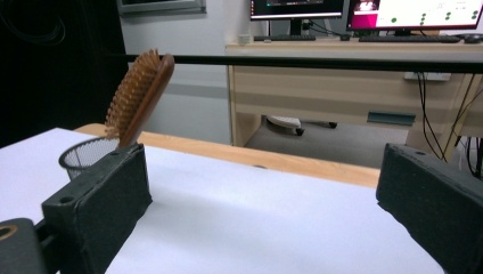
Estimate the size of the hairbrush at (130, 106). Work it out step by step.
Real size ≈ 10.7 cm
Edges: (113, 138), (159, 56)
Apparent size = √((159 - 113)² + (138 - 56)²) = 94 px
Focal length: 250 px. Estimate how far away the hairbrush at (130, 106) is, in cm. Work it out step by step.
Depth = focal length · real size / apparent size = 250 · 10.7 / 94 = 28.5 cm
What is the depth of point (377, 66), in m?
0.924
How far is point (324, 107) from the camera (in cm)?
138.0
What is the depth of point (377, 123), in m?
1.304
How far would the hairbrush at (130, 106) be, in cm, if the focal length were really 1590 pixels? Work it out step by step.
Depth = focal length · real size / apparent size = 1590 · 10.7 / 94 = 181.0 cm
